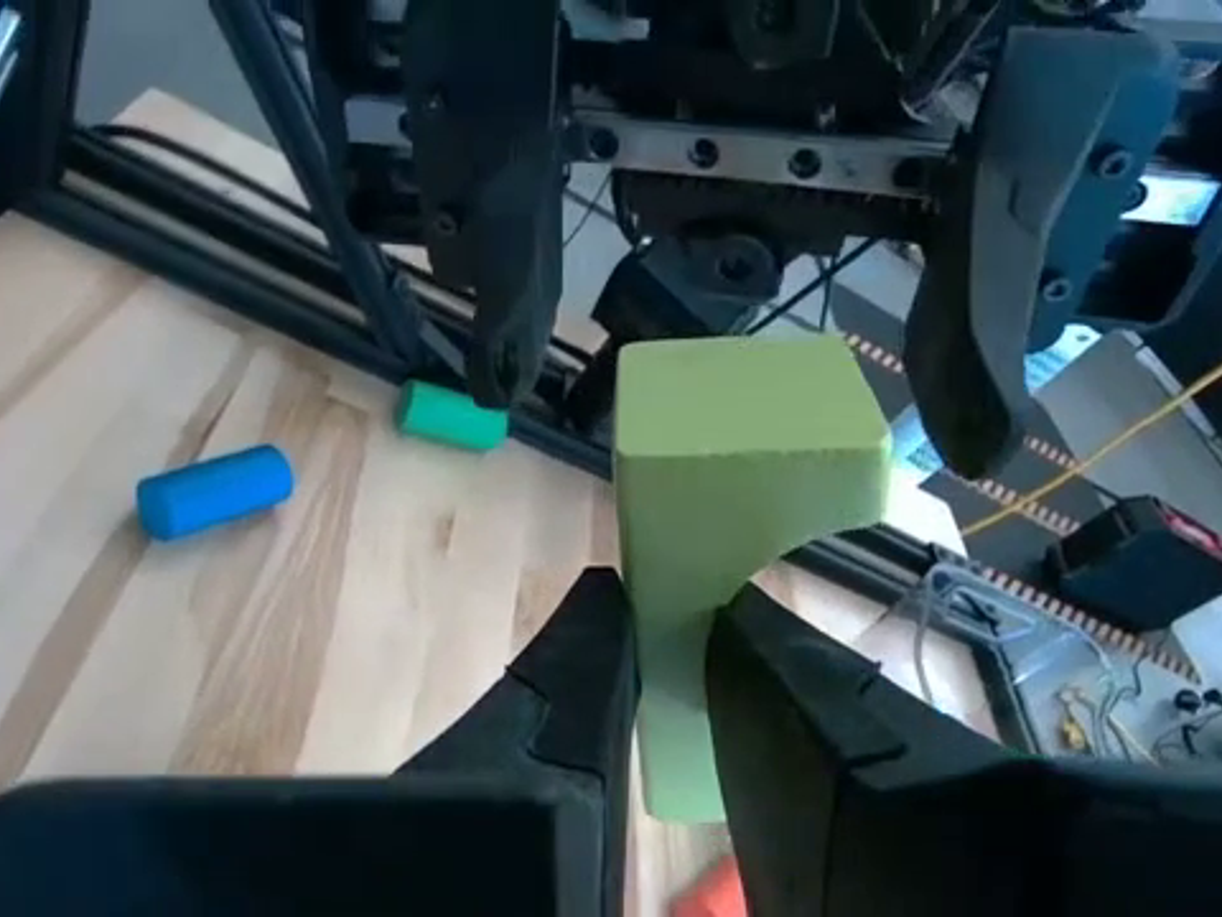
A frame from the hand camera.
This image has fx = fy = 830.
To grasp the blue cylinder located at (232, 485), what opening width is needed?
Options: 1.3 centimetres | 2.7 centimetres | 5.6 centimetres
2.7 centimetres

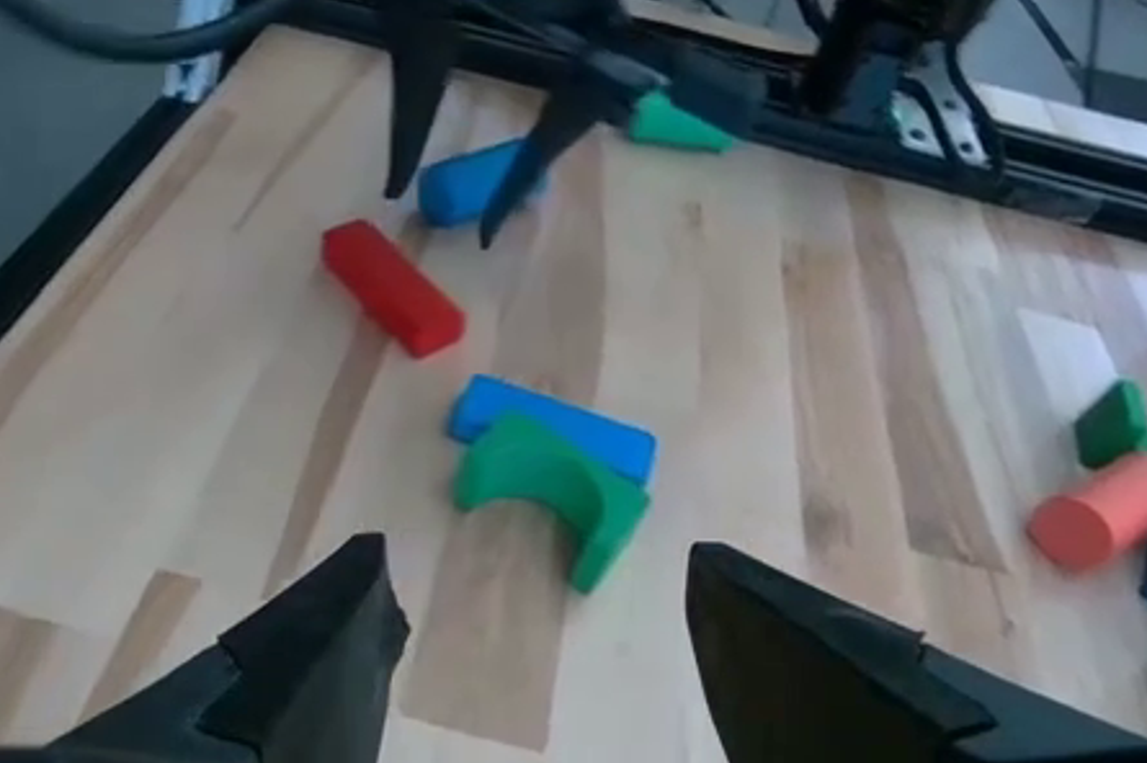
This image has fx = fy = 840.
To grasp the red block located at (411, 308), what opening width is needed?
Options: 2.9 centimetres | 1.8 centimetres | 4.5 centimetres | 7.1 centimetres
2.9 centimetres

